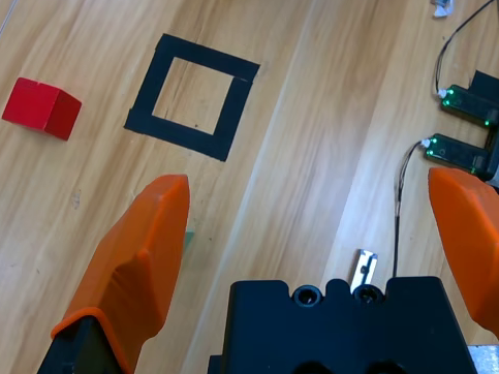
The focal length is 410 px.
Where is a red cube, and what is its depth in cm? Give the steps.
Pixel: (39, 105)
Edges: (35, 129), (49, 86)
Size in pixels = √((49 − 35)² + (129 − 86)²) = 45 px
Real size ≈ 3.9 cm
Depth = focal length × real size ÷ size in pixels = 410 × 3.9 ÷ 45 = 35.5 cm
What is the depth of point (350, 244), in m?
0.370
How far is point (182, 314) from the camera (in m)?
0.357
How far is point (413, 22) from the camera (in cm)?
40.8
